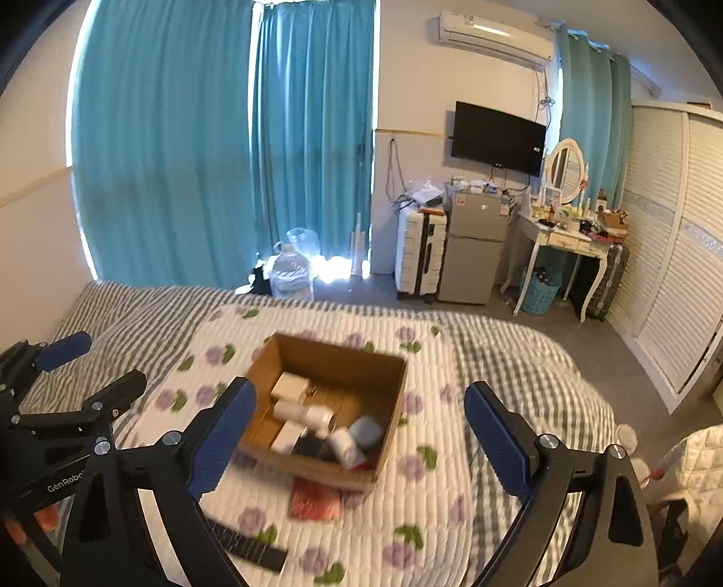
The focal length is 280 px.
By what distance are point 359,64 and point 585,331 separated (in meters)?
2.707

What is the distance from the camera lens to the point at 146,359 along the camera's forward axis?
17.19 inches

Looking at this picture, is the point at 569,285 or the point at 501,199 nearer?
the point at 501,199

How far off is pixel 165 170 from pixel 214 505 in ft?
4.624

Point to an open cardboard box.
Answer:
(388,406)

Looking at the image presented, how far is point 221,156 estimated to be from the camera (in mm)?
1456

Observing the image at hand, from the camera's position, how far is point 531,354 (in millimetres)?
496

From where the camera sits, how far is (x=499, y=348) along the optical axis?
0.516 meters

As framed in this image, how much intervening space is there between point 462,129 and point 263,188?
160.9 cm

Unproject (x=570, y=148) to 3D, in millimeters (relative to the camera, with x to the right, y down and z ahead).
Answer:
(1602, -1187, 1423)

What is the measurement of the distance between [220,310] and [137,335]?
0.221 meters

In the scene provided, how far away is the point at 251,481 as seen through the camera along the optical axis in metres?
0.342

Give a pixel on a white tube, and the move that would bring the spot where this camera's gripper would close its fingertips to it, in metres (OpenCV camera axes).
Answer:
(302, 413), offset (-0.091, 0.134, 0.272)

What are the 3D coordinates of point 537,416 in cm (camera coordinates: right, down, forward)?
(29.1, 18.6, 36.5)

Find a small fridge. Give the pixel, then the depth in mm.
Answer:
[475,244], 1725 mm

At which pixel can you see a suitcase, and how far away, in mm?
(420, 252), 1780 mm

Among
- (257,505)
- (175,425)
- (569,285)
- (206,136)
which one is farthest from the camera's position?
(569,285)

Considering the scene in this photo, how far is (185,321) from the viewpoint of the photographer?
553mm

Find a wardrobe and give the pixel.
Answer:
(678, 252)

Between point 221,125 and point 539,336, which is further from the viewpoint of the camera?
point 221,125

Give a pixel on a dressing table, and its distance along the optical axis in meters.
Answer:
(564, 244), 1.511 meters

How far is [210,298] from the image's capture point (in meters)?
0.642

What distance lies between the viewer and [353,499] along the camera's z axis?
12.97 inches
